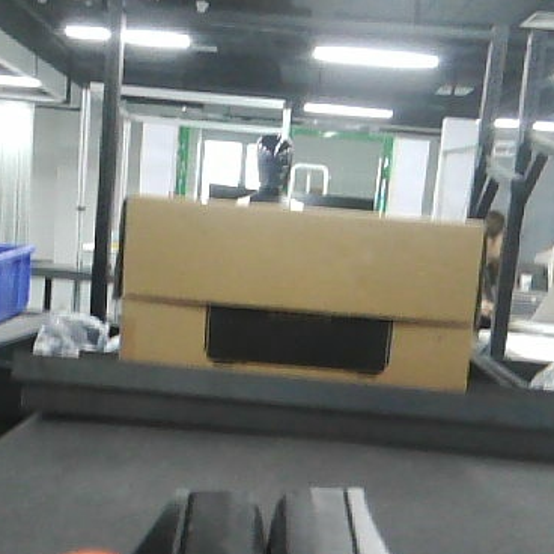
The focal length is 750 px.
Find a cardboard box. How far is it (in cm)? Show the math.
Pixel: (333, 295)
Edges: (124, 278), (475, 307)
Apparent size = sqrt((475 - 124)**2 + (307 - 278)**2) = 352 px
Real size ~ 45.9 cm
Distance = focal length * real size / apparent size = 750 * 45.9 / 352 = 97.8 cm
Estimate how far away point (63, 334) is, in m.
1.528
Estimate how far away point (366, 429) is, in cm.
94.8
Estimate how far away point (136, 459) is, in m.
0.825
